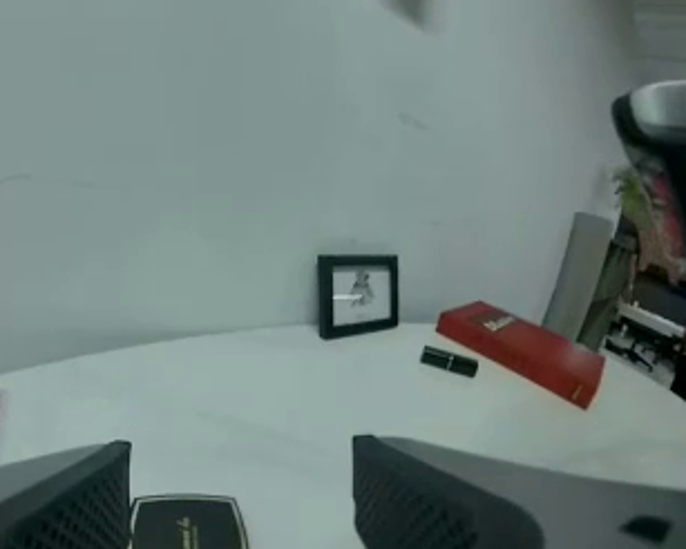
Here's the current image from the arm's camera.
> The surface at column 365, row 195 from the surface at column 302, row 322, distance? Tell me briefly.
They're about 20.1 cm apart.
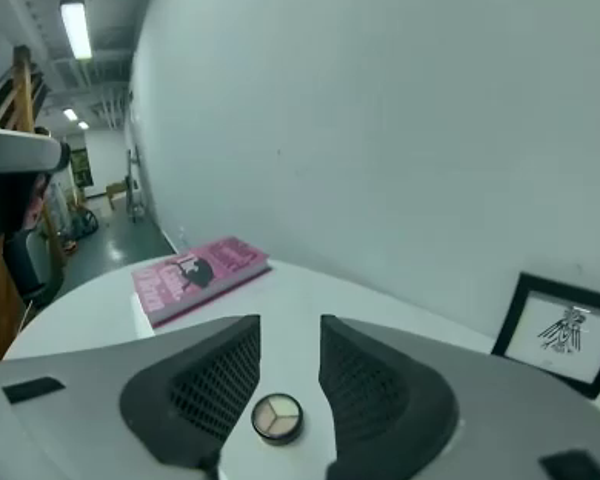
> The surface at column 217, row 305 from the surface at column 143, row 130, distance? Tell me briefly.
They're about 239.7 cm apart.
